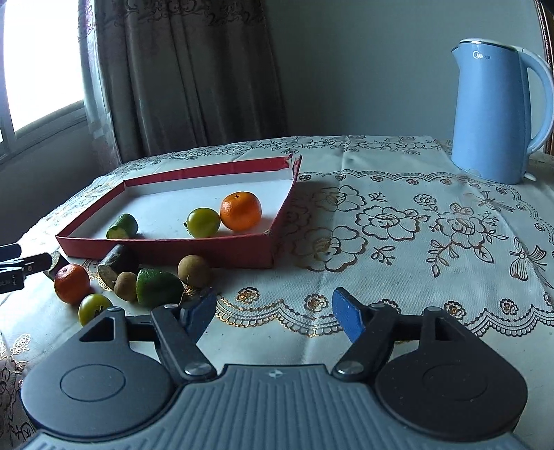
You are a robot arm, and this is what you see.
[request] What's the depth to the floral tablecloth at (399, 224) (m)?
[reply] 0.240 meters
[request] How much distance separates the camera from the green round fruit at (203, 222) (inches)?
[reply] 10.0 inches
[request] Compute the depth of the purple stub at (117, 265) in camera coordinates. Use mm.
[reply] 209 millimeters
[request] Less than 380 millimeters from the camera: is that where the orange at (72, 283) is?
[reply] yes
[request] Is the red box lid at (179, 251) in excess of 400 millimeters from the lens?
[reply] no
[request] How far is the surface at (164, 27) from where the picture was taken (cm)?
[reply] 67.8 centimeters
